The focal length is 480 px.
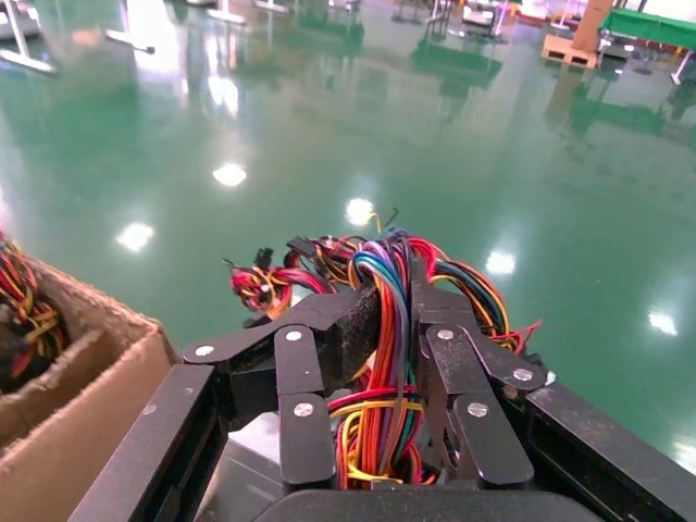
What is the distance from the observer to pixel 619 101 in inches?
151.81

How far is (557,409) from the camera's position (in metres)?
0.09

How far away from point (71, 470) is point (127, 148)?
8.084 ft

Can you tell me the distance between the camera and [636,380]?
5.314 feet

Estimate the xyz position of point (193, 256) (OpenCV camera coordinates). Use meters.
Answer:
(-0.620, -0.019, 1.928)

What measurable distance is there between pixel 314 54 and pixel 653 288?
10.348 feet

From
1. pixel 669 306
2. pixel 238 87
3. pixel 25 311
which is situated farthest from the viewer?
pixel 238 87

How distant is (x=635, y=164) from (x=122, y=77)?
3436 millimetres

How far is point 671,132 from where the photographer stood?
3467 millimetres

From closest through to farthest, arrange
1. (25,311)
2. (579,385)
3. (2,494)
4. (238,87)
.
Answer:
(2,494) → (25,311) → (579,385) → (238,87)

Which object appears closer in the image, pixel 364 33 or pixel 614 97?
pixel 614 97

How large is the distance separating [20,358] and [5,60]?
373.3cm

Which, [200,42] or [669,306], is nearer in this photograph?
[669,306]

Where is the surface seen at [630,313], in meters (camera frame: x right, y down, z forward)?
(1.154, 0.216, 1.883)

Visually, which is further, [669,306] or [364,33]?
[364,33]

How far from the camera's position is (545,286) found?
197.5 cm

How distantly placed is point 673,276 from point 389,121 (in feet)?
6.14

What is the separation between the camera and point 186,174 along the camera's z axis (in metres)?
2.39

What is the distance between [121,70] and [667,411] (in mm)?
3672

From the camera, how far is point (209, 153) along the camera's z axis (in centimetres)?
257.3

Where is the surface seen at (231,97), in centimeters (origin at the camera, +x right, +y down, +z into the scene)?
(-77.0, -108.2, 317.2)

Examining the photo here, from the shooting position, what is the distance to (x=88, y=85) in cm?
308.5

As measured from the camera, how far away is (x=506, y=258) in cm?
210.5
